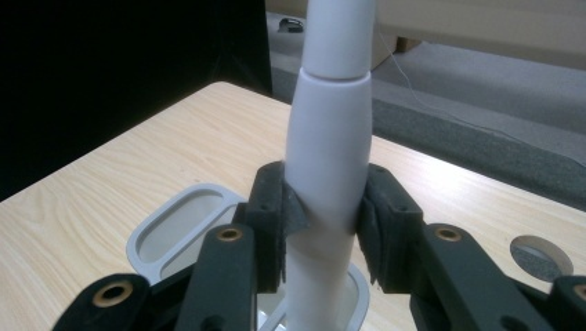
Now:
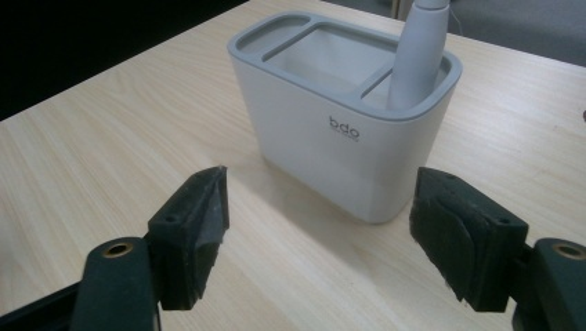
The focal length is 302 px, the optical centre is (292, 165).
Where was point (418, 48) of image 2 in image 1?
[314, 308]
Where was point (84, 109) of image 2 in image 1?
out of view
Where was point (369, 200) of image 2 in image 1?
out of view
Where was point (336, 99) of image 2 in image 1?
out of view
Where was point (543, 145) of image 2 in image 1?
hidden
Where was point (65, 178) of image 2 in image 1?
out of view
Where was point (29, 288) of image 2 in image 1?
out of view
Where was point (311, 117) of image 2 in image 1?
out of view
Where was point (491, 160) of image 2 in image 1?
hidden
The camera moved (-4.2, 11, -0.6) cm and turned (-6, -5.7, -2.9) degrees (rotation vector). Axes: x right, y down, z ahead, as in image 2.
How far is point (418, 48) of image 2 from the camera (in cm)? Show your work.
Match in image 1: (314, 308)
Lens distortion: small
Corrected for the turn = (314, 308) rotated by (6, 5.7, 2.9) degrees = (337, 274)
Shift in y = 274 − 48 = 226 px
Pixels from centre = 274 − 165 = 109 px
Depth = (focal length × move down − pixels from centre × move ahead) ÷ shift = (302 × 11 − 109 × (-0.6)) ÷ 226 = (3322 − (-65.4)) ÷ 226 = 3387.4 ÷ 226 = 15.0 cm
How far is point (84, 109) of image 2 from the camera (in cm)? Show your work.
Match in image 1: out of view, so can't triangulate
Depth ≈ 38.0 cm
